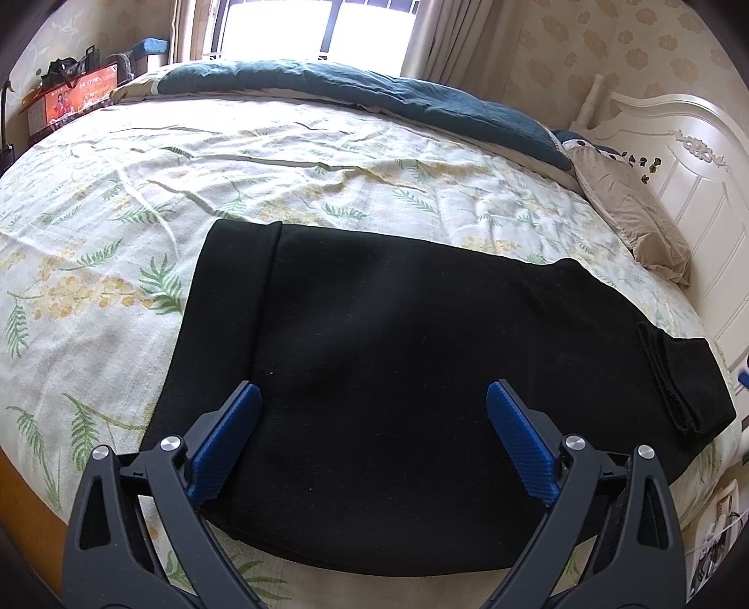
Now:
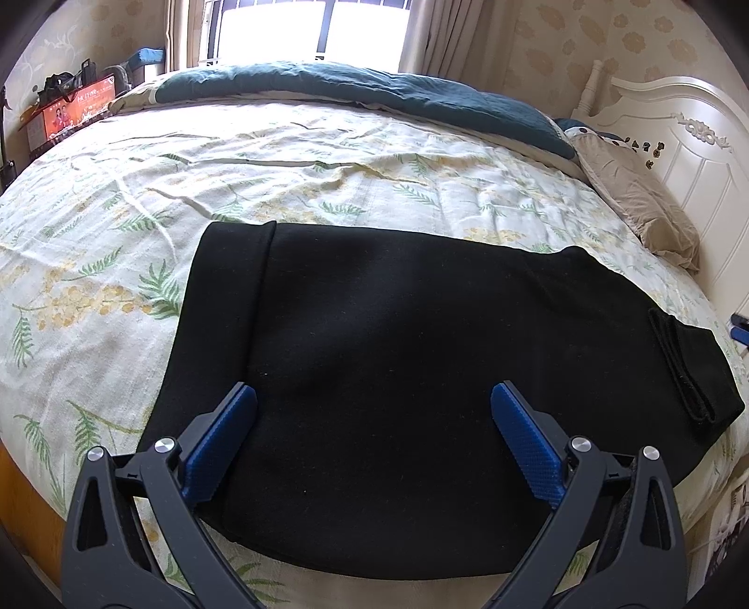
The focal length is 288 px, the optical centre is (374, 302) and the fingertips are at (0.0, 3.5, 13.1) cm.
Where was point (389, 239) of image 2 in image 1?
[392, 244]
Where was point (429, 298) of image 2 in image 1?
[432, 308]
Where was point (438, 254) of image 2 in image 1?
[438, 261]
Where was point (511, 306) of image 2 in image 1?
[508, 317]
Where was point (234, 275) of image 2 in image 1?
[240, 274]
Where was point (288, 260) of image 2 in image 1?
[294, 261]
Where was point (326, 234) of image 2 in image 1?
[330, 237]
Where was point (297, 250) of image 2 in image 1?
[302, 252]
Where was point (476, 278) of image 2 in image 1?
[475, 289]
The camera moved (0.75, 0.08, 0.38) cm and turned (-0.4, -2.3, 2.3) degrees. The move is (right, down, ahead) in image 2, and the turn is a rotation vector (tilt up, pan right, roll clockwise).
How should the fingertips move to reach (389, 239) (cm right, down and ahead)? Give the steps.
Same point in image 1: (392, 244)
Lens distortion: small
With the camera's turn undone = (392, 244) rotated by (0.4, 2.3, -2.3) degrees = (401, 241)
Shift in x = 401 - 389 = 12 px
Pixels from centre = 401 - 374 = 27 px
Depth = (focal length · move right - pixels from centre · move ahead) / shift = (288 · 0.75 - 27 · 0.38) / 12 = (216 - 10.26) / 12 = 205.74 / 12 = 17.1 cm
Right of the camera = (x - centre x) · depth / focal length = (389 - 374) · 17.1 / 288 = 0.9 cm
Down from the camera = (y - centre y) · depth / focal length = (239 - 302) · 17.1 / 288 = -3.7 cm
From the fingertips = (right, down, depth) - fingertips = (0.9, -3.7, 17.1) - (0.0, 3.5, 13.1) = (0.9, -7.2, 4.0) cm
If I closed now, would that point be between the fingertips? no
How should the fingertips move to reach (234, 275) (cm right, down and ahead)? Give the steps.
Same point in image 1: (240, 274)
Lens distortion: too large to triangulate
Estimated depth ≈ 13.9 cm
Right of the camera ≈ -7.4 cm
Down from the camera ≈ -1.4 cm
From the fingertips = (right, down, depth) - fingertips = (-7.4, -1.4, 13.9) - (0.0, 3.5, 13.1) = (-7.4, -4.9, 0.8) cm
If I closed now, would that point be between the fingertips? no
